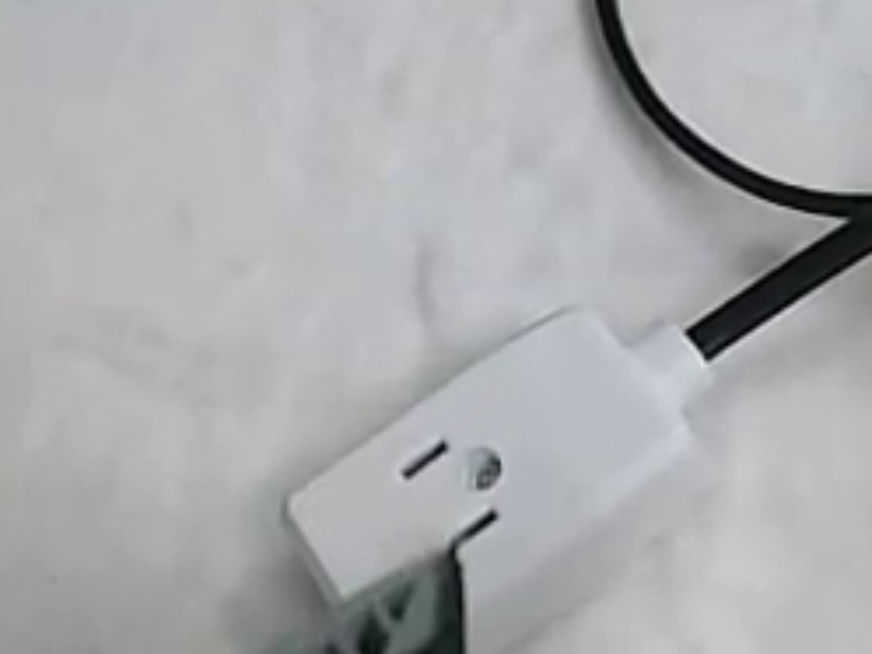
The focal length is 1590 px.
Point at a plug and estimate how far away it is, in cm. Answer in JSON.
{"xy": [523, 463], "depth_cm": 17.9}
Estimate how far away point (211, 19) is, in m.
0.23
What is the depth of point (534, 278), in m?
0.21
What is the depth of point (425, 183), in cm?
21.8
